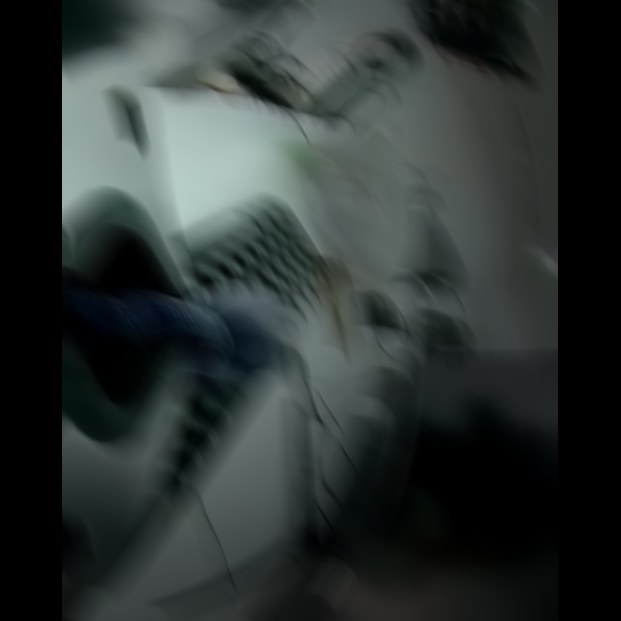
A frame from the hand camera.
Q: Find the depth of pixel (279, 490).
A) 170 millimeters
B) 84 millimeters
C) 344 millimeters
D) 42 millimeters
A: A
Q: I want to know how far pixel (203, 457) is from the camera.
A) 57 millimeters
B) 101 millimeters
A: B
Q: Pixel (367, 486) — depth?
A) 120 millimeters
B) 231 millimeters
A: B
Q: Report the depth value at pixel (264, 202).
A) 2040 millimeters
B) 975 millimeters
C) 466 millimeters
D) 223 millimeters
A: D
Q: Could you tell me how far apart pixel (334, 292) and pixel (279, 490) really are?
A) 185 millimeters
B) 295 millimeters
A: B
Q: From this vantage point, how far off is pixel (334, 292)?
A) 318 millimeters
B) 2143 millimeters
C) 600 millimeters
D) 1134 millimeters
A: A
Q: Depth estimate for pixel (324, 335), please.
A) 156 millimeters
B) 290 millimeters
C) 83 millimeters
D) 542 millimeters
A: B
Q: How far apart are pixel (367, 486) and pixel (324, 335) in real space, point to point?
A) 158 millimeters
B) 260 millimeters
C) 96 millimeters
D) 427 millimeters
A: B
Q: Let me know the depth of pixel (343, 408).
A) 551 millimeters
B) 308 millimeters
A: B
